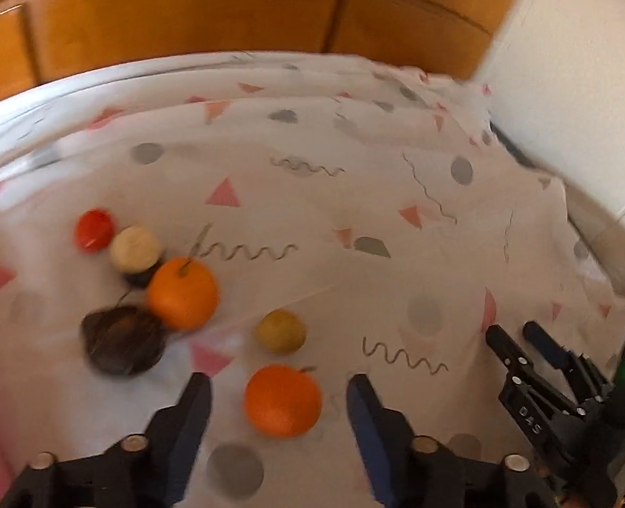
Estimate depth: the spot at pixel <31, 364>. In cm, please. -> 13.1
Am I right that the spot at pixel <77, 121> is closer to the camera than the spot at pixel <505, 395>, or not? -> no
I want to know how far the spot at pixel <233, 420> is from the camera. In cm, please. -> 15.5
Is it the case that the spot at pixel <535, 226> lies farther from the camera than the spot at pixel <124, 216>? -> yes
distance camera the spot at pixel <385, 95>
In cm, please. -> 43.2
Using depth, how far is the spot at pixel <233, 420> from the spot at pixel <31, 364>? In cm, please. -> 12.9
Give an estimate of the distance between the spot at pixel <505, 395> and the spot at pixel <124, 216>. In cm, please. -> 29.5
